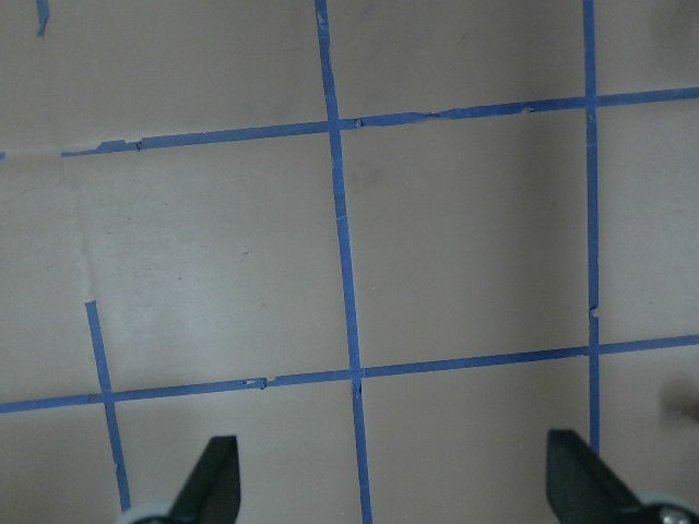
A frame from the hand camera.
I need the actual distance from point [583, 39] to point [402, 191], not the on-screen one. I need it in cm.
21.3
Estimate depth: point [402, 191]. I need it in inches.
18.7
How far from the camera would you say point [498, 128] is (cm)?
46.7
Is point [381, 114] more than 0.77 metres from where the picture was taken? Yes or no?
No.
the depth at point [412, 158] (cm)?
47.0
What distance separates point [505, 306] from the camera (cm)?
49.5
